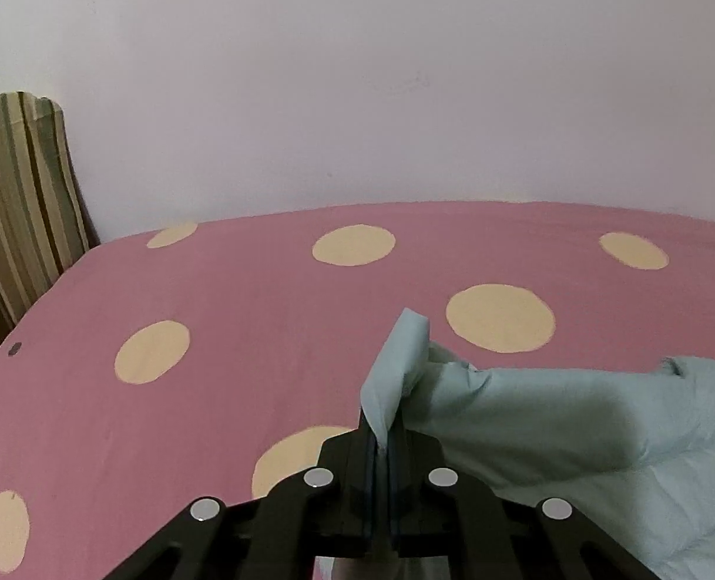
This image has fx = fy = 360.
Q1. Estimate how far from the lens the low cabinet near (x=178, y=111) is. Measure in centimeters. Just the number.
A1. Low cabinet not visible

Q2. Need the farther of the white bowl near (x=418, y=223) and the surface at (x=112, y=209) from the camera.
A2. White bowl not found

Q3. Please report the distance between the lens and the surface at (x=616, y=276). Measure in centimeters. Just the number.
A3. 36.4

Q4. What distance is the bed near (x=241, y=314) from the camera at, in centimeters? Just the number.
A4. 39.3

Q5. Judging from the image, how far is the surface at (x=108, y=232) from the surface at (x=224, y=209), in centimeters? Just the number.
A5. 34.8

